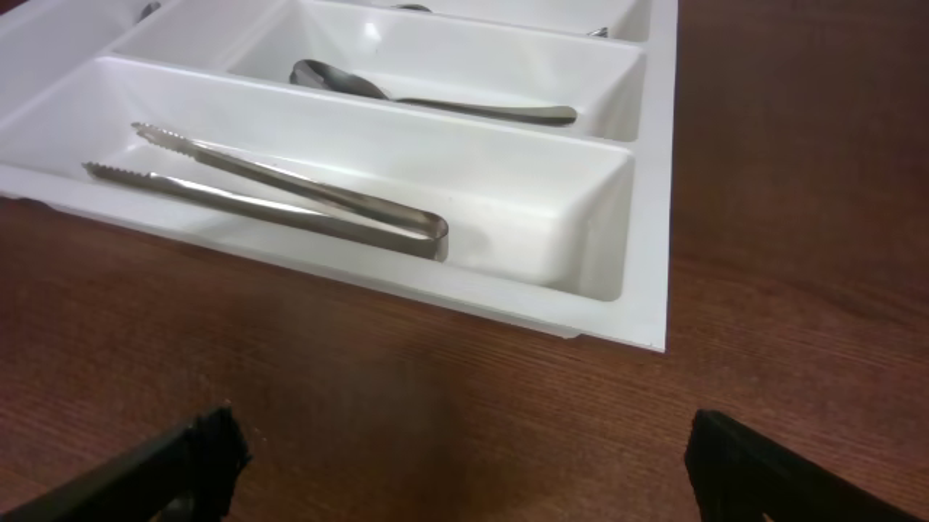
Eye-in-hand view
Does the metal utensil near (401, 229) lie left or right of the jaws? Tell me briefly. Aligning the TCP with the metal utensil near (401, 229) requires a shift to the left.
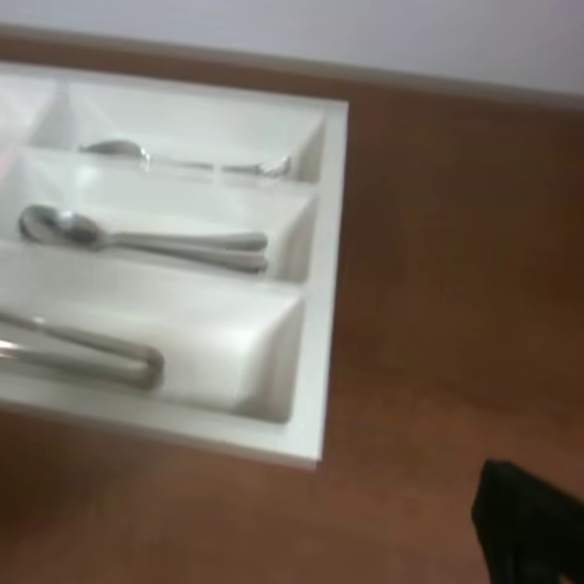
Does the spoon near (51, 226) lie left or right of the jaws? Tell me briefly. Aligning the TCP with the spoon near (51, 226) requires a shift to the left.
